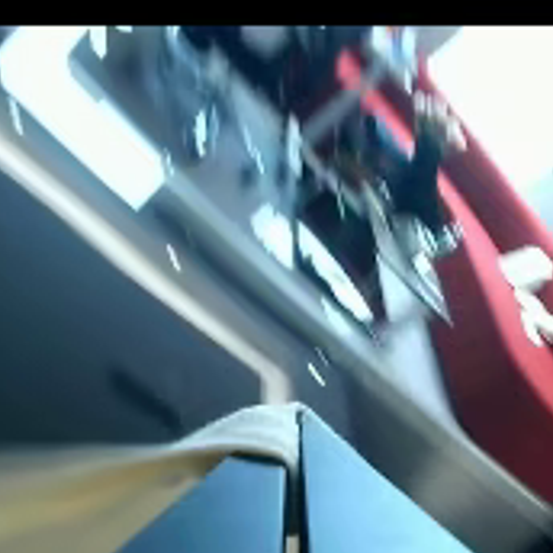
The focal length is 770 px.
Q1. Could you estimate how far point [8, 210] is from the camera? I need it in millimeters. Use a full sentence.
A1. The scene depth at point [8, 210] is 801 mm.

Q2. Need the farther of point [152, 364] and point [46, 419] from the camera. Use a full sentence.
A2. In this photo, of point [152, 364] and point [46, 419], the more distant one is point [152, 364].

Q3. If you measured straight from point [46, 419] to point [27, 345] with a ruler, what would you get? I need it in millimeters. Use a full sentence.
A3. The vector from point [46, 419] to point [27, 345] has a length of 76 mm.

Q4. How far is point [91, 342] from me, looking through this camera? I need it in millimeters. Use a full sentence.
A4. The photo places point [91, 342] at a depth of 754 mm.

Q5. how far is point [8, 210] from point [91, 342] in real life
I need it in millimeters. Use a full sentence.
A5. Point [8, 210] lies at a distance from point [91, 342] of about 170 mm.

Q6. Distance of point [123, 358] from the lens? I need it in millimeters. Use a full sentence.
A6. From the viewpoint of this photo, point [123, 358] is 774 mm away.

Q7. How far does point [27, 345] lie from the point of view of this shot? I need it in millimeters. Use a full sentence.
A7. Along the camera's viewing axis, point [27, 345] is 683 mm out.

